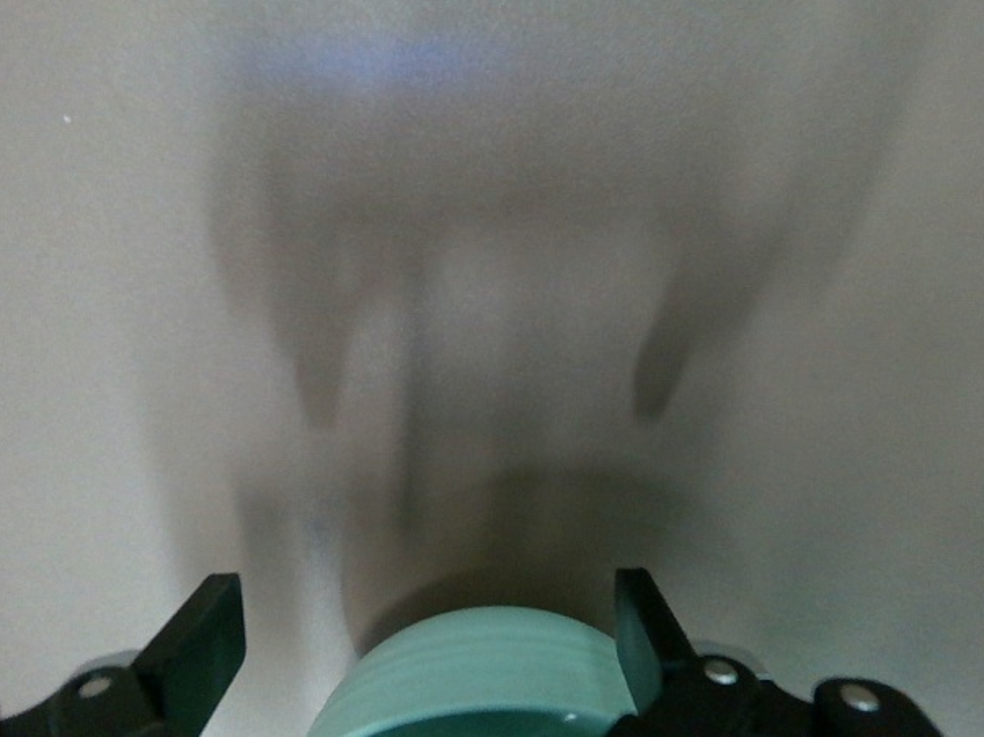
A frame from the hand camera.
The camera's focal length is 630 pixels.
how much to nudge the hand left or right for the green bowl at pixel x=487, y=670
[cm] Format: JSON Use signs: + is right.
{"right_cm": 1.4}
